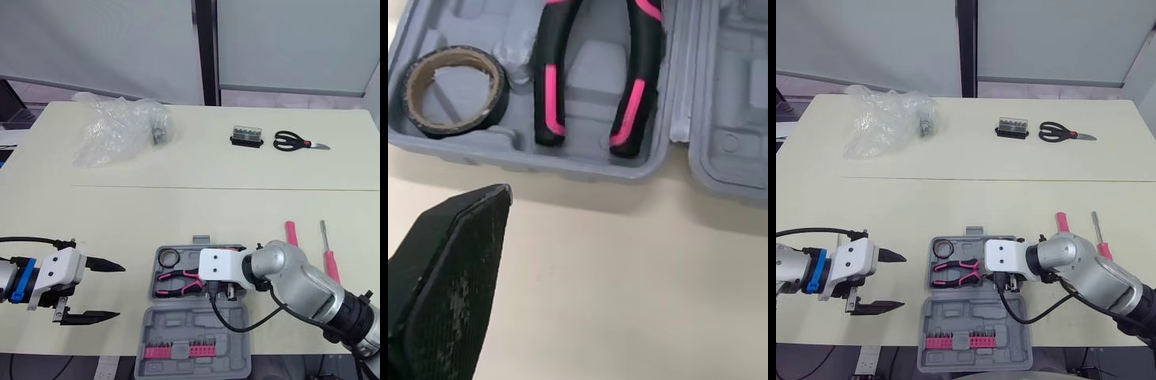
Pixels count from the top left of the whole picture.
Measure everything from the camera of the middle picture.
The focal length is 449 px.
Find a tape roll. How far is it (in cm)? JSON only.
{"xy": [450, 125], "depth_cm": 17.6}
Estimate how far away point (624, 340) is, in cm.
16.8
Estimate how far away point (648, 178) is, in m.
0.17
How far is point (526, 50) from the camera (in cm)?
18.8
